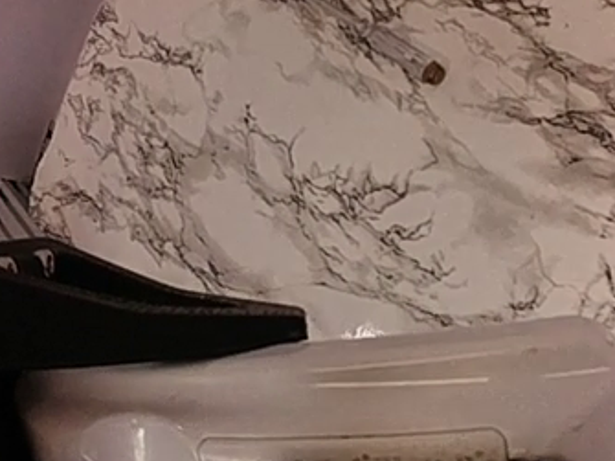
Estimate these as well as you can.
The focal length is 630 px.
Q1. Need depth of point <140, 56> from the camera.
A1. ~53.9 cm.

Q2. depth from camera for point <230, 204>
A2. ~46.5 cm.

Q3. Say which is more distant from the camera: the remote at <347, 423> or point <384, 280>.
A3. Point <384, 280>.

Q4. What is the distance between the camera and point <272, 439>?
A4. ~10.9 cm.

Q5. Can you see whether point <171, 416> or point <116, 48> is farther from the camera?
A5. Point <116, 48>.

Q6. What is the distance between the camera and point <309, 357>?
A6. ~11.4 cm.

